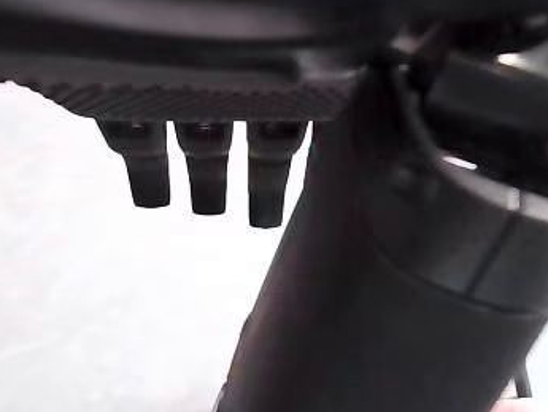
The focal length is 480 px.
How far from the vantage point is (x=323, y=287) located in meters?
0.063

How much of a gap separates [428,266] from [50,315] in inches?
22.84

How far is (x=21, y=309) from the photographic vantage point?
1.794ft

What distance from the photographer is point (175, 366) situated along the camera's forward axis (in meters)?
0.528

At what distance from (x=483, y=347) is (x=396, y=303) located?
0.011 meters

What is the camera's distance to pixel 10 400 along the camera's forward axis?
0.525 metres

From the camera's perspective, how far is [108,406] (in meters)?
0.521

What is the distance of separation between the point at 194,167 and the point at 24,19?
0.391 feet

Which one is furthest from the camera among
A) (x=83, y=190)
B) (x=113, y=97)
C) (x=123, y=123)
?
(x=83, y=190)

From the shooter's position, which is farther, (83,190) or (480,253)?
(83,190)

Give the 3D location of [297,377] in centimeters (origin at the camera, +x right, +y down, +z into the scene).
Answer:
(0.4, 2.5, 6.8)

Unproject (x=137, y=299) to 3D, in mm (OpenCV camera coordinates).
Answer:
(-160, 110, 546)

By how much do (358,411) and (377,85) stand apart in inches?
1.70

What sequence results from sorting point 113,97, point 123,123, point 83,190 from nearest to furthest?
point 113,97 < point 123,123 < point 83,190

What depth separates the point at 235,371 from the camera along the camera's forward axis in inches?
3.32

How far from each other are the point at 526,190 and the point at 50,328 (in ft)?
1.926

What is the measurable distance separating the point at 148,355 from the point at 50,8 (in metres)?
0.533

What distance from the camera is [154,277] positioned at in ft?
1.810

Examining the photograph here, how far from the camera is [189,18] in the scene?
48 millimetres

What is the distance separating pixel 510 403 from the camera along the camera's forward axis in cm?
48.3

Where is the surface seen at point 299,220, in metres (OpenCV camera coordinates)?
(0.004, 0.002, 0.069)

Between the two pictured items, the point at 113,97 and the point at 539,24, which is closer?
the point at 539,24

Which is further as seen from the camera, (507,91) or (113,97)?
(113,97)
